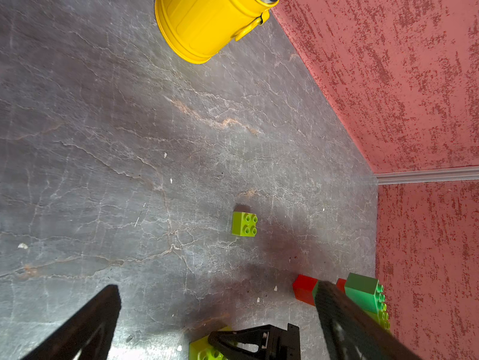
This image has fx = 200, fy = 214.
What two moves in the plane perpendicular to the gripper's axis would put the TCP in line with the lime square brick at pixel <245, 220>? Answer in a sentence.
Go 1.5 inches to the right and 3.6 inches down.

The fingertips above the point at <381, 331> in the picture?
Yes.

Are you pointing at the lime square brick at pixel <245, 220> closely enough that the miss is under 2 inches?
No

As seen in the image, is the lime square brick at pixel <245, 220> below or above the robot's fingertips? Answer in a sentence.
The lime square brick at pixel <245, 220> appears above the robot's fingertips in the image.

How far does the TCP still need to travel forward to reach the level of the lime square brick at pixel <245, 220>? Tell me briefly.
About 6.6 inches along the axis.

